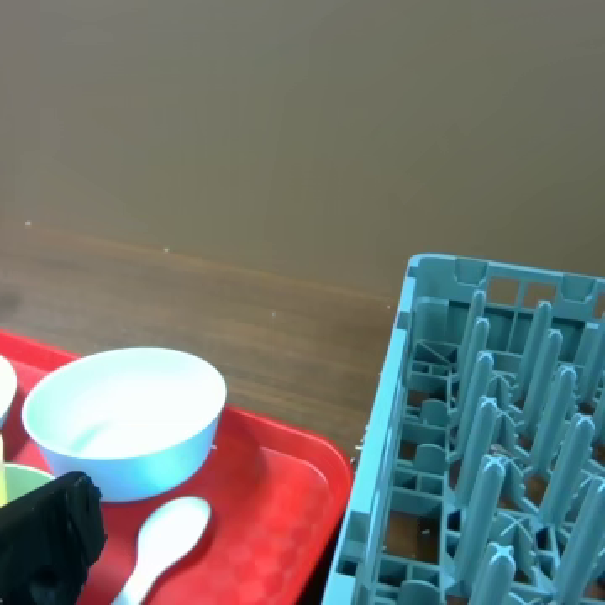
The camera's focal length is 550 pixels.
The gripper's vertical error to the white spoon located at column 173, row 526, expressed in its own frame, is 17 cm down.
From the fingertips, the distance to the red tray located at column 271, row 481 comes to 28 cm.
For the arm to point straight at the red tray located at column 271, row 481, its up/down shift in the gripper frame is 18 cm down.
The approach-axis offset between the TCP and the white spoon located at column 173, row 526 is 15 cm.
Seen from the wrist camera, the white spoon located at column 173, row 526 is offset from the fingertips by 10 cm to the left.
